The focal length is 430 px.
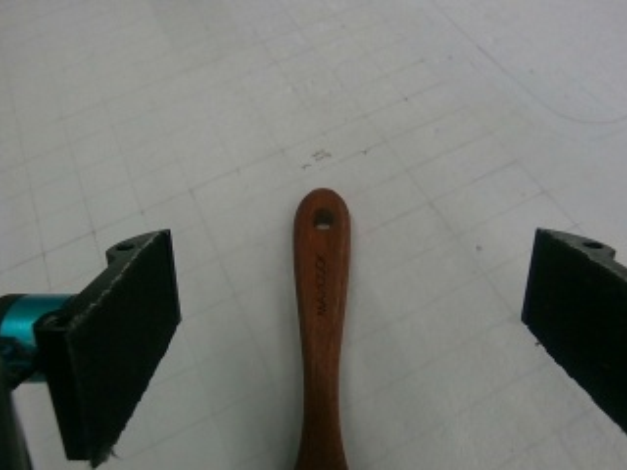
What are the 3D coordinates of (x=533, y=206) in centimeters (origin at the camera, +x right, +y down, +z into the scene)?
(9.7, -1.3, 18.8)

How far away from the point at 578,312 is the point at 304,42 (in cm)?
21.5

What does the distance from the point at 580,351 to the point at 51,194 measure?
0.221m

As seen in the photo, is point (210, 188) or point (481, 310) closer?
point (481, 310)

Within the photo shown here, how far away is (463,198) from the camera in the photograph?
0.192m

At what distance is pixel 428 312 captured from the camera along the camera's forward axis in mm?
169

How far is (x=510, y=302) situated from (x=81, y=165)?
0.687 ft

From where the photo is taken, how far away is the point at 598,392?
0.249ft

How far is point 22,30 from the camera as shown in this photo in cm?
26.6

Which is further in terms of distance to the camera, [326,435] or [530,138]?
[530,138]

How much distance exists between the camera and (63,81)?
24.2 centimetres

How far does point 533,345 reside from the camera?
0.161m

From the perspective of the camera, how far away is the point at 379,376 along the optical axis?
15.8 centimetres

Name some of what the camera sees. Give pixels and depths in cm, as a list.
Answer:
- handle (322, 294): 16.2 cm

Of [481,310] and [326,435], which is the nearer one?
[326,435]

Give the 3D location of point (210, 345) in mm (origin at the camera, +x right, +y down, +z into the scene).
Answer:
(-41, 44, 167)

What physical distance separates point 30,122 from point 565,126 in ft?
0.912

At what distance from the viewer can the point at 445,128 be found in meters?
0.211
